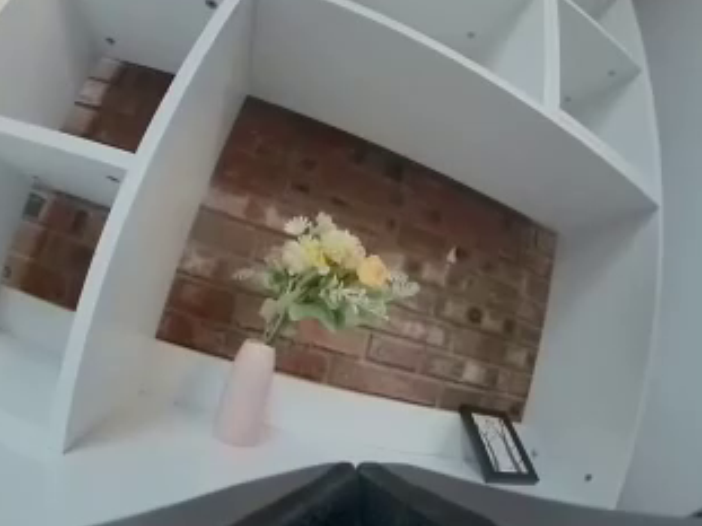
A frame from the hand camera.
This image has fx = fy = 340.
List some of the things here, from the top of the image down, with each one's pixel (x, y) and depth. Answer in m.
1. yellow flower bouquet: [323, 272], 0.386 m
2. pink vase: [240, 418], 0.365 m
3. black picture frame: [488, 461], 0.475 m

